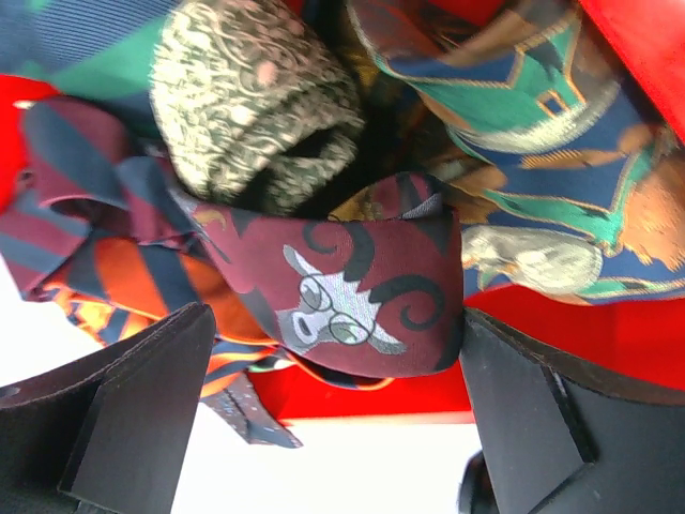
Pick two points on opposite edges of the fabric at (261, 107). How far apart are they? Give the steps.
Real size ≈ 7.2 cm
Edge pixels: (155, 107), (358, 107)
Size in the image = 358 − 155 = 203 px
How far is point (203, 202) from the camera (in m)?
0.14
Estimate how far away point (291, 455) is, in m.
0.45
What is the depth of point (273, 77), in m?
0.12
